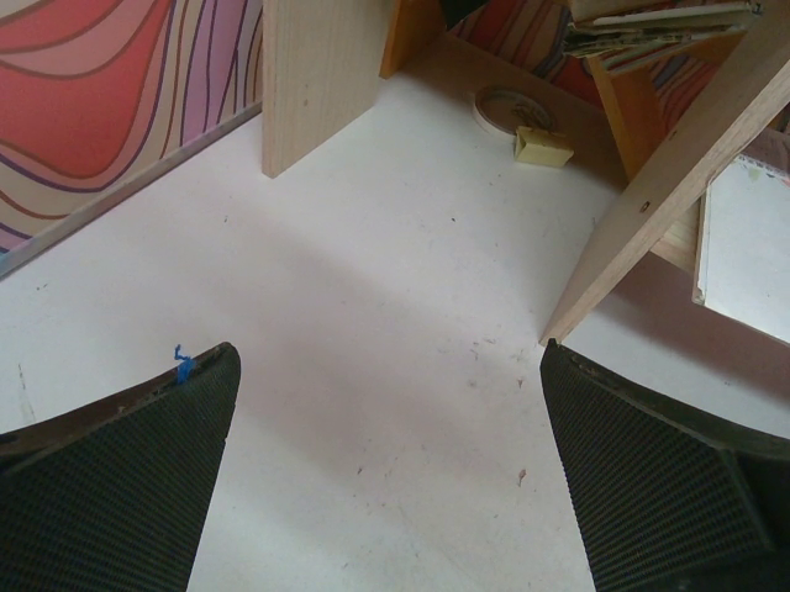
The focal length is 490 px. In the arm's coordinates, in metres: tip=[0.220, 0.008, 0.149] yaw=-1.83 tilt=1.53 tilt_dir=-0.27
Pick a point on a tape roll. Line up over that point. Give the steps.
Tape roll: at (512, 110)
Spot straight below the gripper: (332, 486)
Error right in the picture ≈ 0.162 m
Error up in the picture ≈ 0.392 m
Picture right, in the arm's axes = (cos(yaw), sin(yaw)) = (cos(-1.83), sin(-1.83)) = (-0.256, -0.967)
Picture up, in the arm's axes = (-sin(yaw), cos(yaw)) = (0.967, -0.256)
Move = error right · picture right + error up · picture up = 0.162 · (-0.256, -0.967) + 0.392 · (0.967, -0.256) = (0.338, -0.257) m
New position = tip + move = (0.220, 0.008) + (0.338, -0.257) = (0.558, -0.249) m
Distance to move = √(0.338² + (-0.257)²) = 0.425 m
Lined up before the move (within 0.02 m)? 0.425 ≥ 0.02, so no
